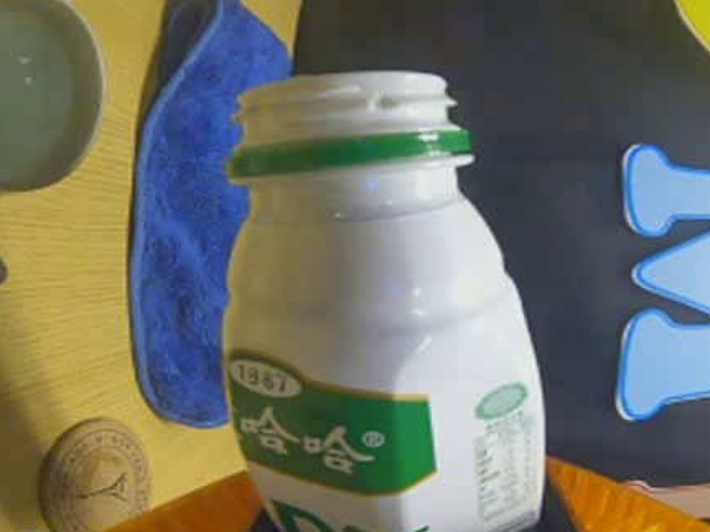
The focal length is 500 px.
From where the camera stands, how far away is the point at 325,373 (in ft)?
0.241

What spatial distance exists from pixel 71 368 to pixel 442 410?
180mm

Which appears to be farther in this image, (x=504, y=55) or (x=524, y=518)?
(x=504, y=55)

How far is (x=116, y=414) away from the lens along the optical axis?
0.217 metres

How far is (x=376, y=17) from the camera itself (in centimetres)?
49.2

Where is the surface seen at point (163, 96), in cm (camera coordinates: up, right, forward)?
(10.2, -10.0, 23.2)

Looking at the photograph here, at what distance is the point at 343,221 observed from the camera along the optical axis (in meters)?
0.075

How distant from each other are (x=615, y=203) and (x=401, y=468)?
481 millimetres

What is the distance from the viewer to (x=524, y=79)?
18.64 inches

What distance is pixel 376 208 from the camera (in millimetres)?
74

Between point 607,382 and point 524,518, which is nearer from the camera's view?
point 524,518

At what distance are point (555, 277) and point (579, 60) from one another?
27.7cm

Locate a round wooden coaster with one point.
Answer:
(94, 476)

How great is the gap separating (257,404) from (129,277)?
0.183 metres

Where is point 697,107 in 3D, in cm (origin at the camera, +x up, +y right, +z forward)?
(21.6, 38.3, 43.3)

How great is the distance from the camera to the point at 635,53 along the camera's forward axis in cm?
44.1

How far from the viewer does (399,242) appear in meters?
0.074
